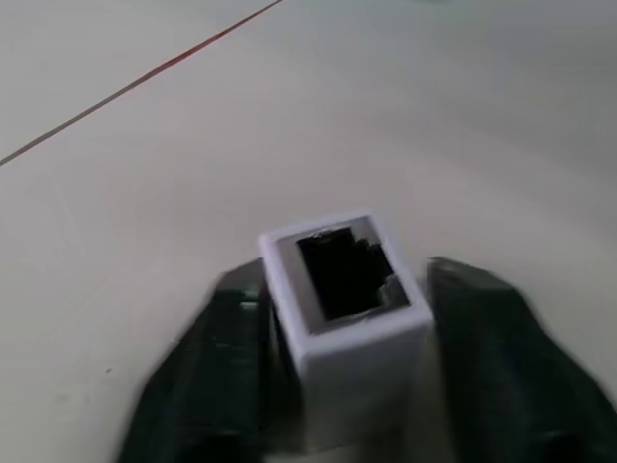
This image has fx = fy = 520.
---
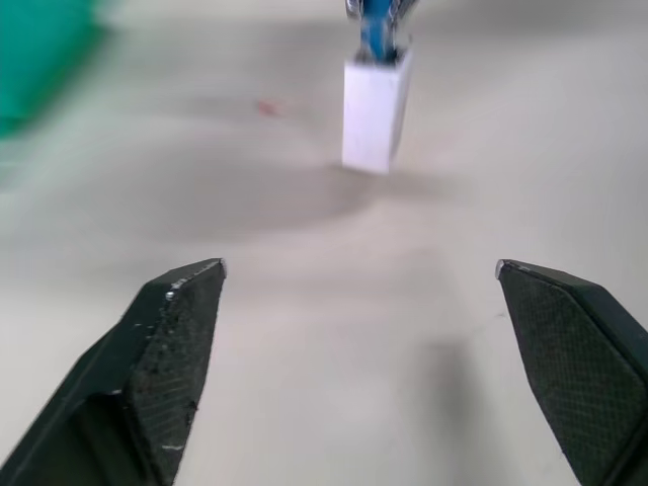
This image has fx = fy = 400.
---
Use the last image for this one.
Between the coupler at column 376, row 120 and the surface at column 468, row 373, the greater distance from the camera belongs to the coupler at column 376, row 120.
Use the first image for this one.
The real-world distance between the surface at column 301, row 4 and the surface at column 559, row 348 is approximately 15 cm.
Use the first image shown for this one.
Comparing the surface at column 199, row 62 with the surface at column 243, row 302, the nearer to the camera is the surface at column 243, row 302.
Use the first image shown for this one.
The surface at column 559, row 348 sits 8 cm from the camera.
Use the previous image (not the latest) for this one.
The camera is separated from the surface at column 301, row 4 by 19 cm.
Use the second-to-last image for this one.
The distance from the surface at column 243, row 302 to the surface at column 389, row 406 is 3 cm.
